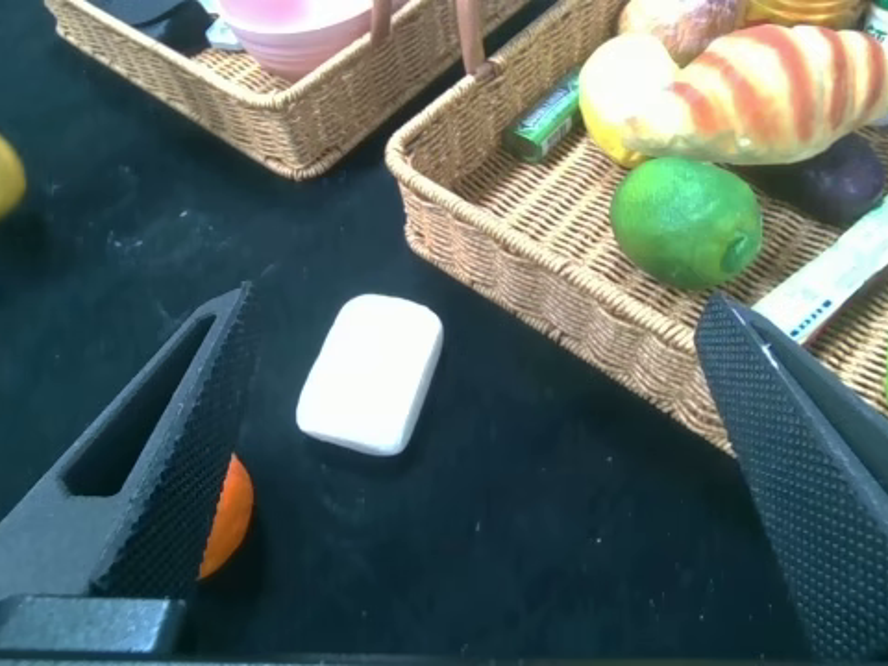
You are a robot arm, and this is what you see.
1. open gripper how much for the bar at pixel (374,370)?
Approx. 63 mm.
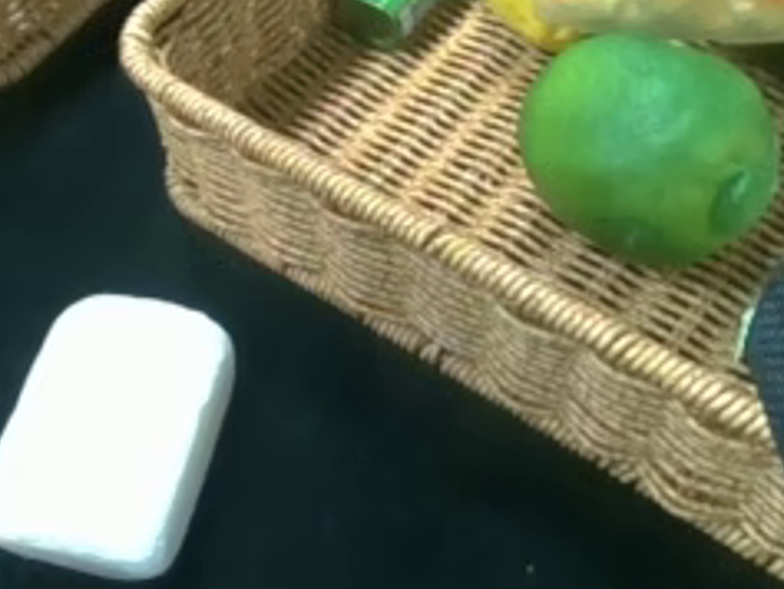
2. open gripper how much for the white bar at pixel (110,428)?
Approx. 63 mm.
